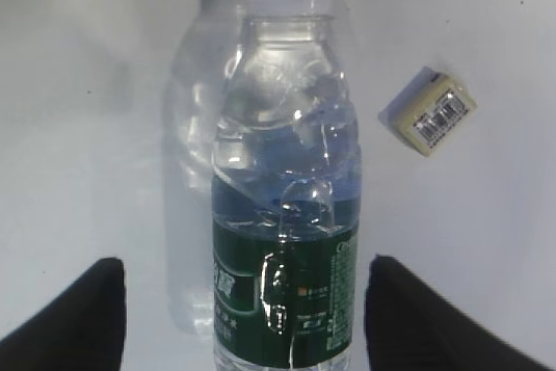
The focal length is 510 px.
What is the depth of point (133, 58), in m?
0.21
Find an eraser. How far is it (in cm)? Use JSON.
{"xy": [429, 111], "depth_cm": 22.6}
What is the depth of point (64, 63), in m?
0.21
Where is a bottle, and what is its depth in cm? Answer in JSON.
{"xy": [284, 240], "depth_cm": 18.5}
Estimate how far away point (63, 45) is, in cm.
20.8
